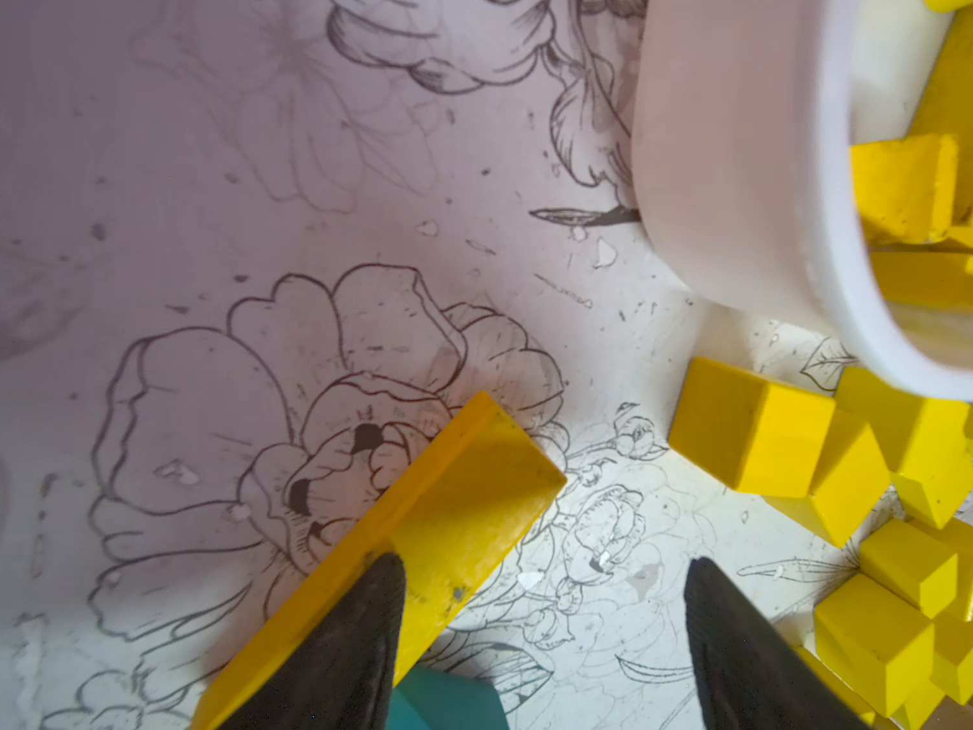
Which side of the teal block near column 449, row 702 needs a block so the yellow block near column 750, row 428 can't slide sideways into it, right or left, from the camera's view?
Right.
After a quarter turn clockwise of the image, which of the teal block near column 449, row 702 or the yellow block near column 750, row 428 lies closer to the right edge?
The yellow block.
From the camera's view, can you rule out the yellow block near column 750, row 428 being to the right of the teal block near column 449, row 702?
No.
